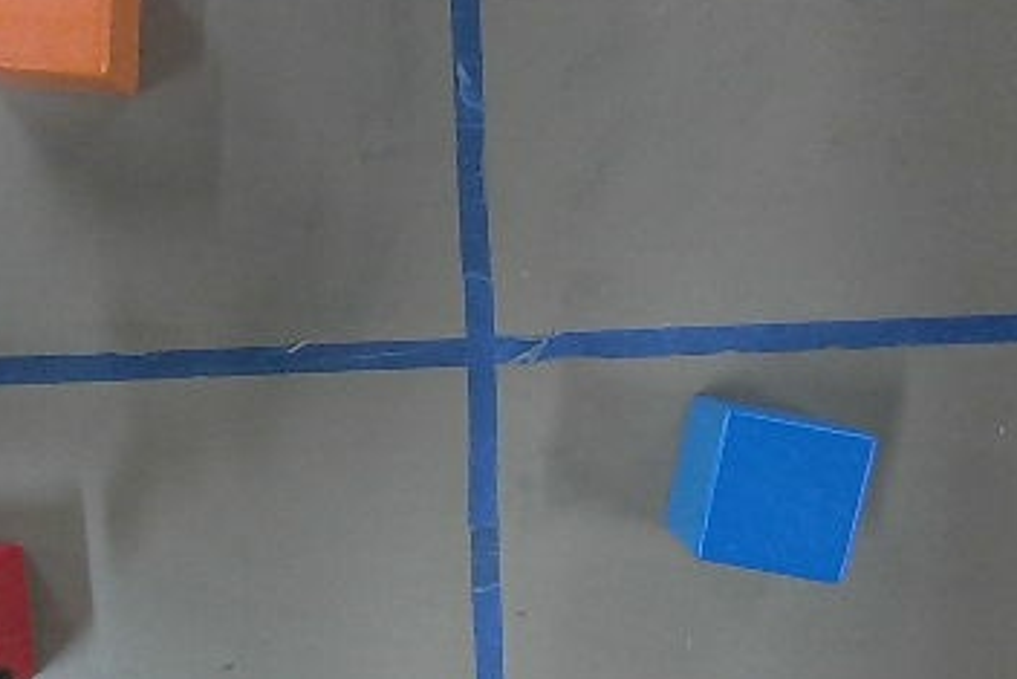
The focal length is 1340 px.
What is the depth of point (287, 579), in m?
0.476
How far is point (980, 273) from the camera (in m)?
0.464
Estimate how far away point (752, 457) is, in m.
0.422
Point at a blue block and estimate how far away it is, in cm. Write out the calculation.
Location: (769, 492)
Edge pixels: (678, 472), (859, 512)
Size in pixels = √((859 − 678)² + (512 − 472)²) = 185 px
Physical size ≈ 6.0 cm
Distance from the camera = focal length × physical size / size in pixels = 1340 × 6.0 / 185 = 43.5 cm
